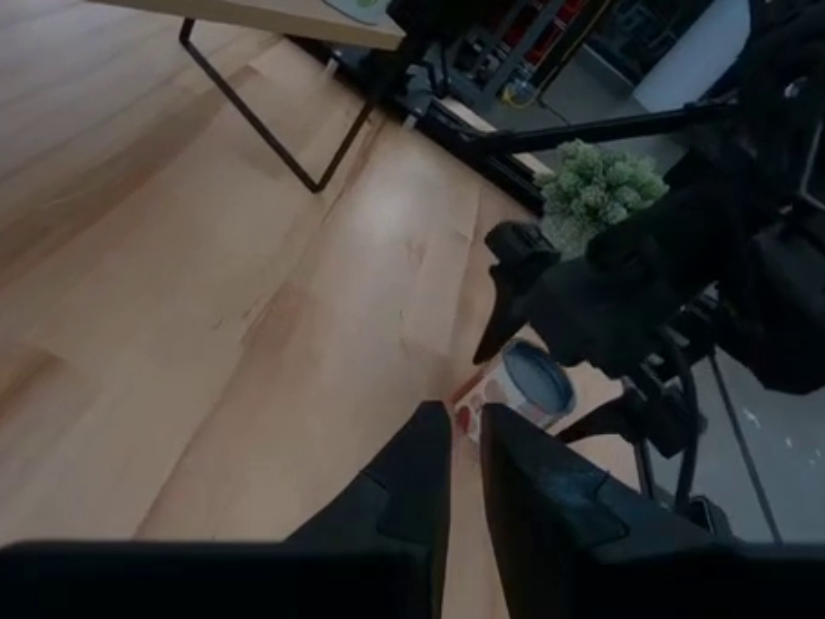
How far forward must the end effector still travel before its fingertips draw even with the can at (525,382)? [inches] Return JSON.
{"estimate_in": 10.3}

Is the can at (525,382) on the gripper's right or left side? Return JSON.
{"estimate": "right"}

